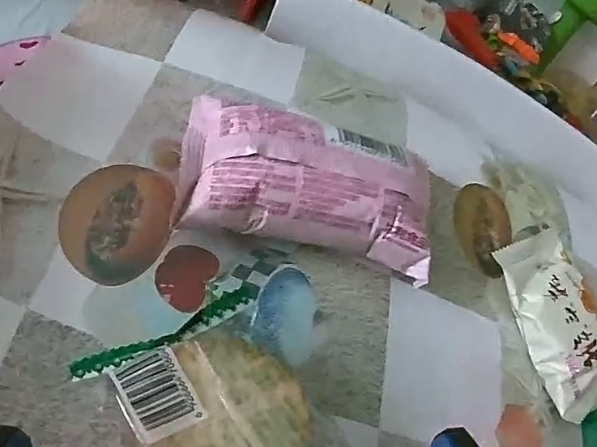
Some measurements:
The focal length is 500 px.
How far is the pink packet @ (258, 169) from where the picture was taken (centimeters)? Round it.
16 centimeters from the camera.
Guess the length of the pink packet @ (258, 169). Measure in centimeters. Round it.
9 centimeters end to end.
